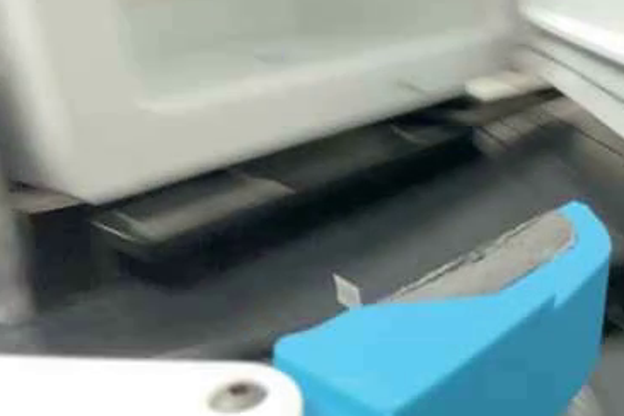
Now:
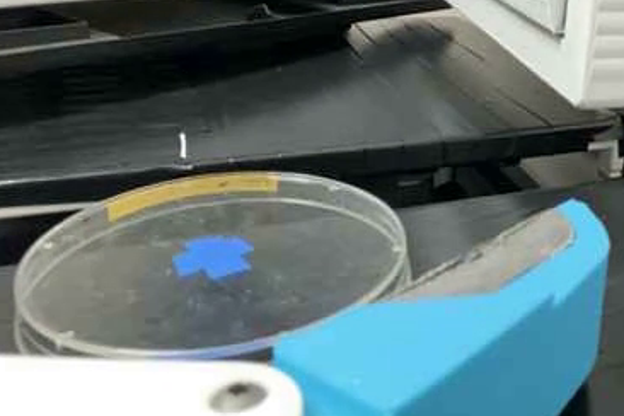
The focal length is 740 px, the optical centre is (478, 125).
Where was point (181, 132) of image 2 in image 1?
[335, 272]
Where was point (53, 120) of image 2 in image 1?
[227, 275]
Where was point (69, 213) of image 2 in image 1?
hidden
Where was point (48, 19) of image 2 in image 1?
[211, 174]
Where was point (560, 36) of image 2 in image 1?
out of view
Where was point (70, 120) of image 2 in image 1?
[241, 273]
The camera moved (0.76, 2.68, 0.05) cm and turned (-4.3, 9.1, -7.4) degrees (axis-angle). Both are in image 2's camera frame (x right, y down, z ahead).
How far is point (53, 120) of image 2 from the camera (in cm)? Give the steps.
Same point in image 1: (227, 275)
Lens distortion: too large to triangulate
Depth by eye: about 31.6 cm
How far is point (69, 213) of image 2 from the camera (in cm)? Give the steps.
Same point in image 1: hidden, so can't triangulate
Depth by eye: about 26.9 cm
